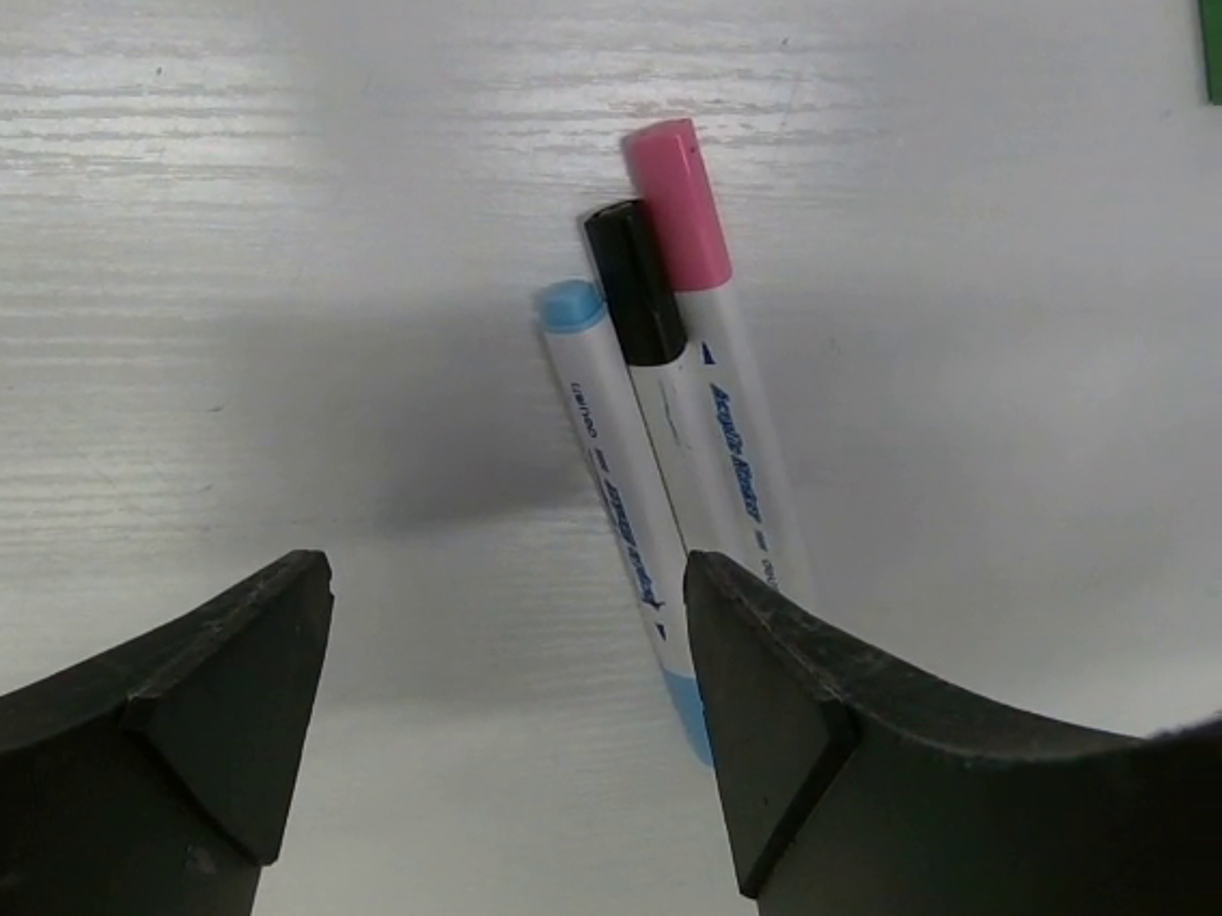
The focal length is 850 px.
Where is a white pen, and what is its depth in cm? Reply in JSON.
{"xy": [578, 332], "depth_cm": 15.9}
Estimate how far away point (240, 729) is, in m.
0.11
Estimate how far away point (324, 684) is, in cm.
18.5
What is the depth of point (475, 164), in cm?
15.2
